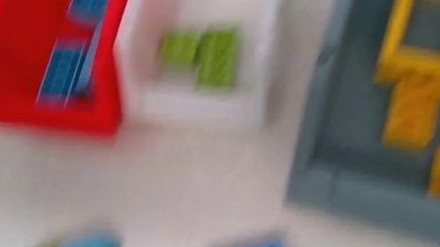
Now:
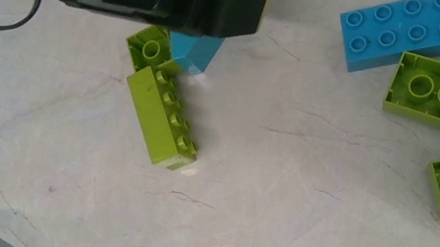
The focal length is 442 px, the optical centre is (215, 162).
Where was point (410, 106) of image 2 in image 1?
out of view
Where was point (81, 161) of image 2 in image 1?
out of view
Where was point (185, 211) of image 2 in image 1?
out of view
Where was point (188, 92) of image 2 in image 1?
out of view
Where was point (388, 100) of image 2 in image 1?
out of view
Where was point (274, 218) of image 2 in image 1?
out of view
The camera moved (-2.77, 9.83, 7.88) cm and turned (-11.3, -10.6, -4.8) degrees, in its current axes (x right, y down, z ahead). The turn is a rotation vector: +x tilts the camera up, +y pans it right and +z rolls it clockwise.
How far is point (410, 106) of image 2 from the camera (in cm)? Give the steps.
In image 1: out of view, so can't triangulate
Depth ≈ 24.9 cm
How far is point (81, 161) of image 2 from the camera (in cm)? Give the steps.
In image 1: out of view, so can't triangulate
Depth ≈ 33.3 cm
